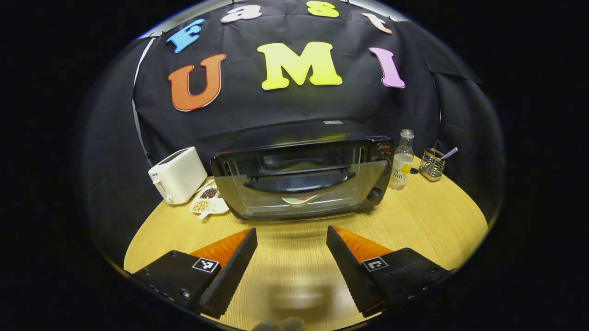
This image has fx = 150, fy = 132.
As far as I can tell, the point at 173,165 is 33.5 centimeters from the camera.
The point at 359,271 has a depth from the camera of 6.3 centimeters.
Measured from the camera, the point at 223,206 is 35.5 centimeters away.
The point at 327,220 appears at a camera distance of 30.1 centimeters.
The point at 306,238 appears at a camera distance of 26.5 centimeters.
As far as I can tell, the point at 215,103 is 48.8 centimeters from the camera.
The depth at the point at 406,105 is 51.6 centimeters.
